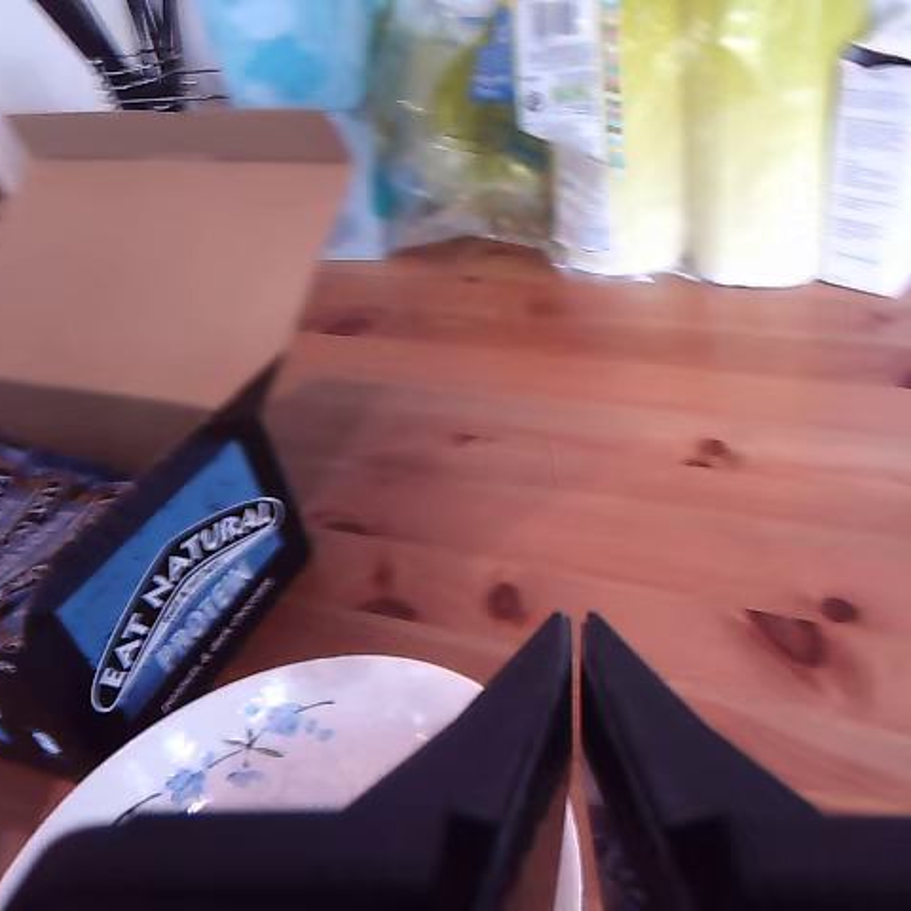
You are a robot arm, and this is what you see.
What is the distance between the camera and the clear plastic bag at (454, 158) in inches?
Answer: I'd estimate 26.5 in.
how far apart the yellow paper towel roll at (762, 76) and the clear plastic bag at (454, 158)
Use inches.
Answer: My estimate is 10.1 in.
